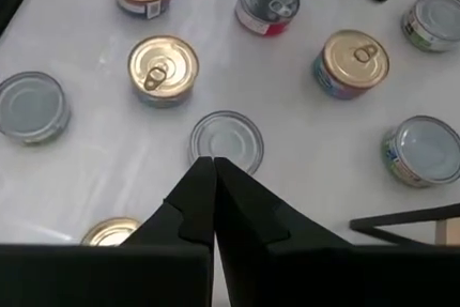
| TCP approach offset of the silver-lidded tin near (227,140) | 27.1 cm |
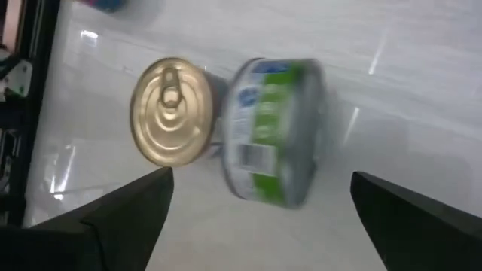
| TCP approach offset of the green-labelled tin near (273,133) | 1.3 cm |
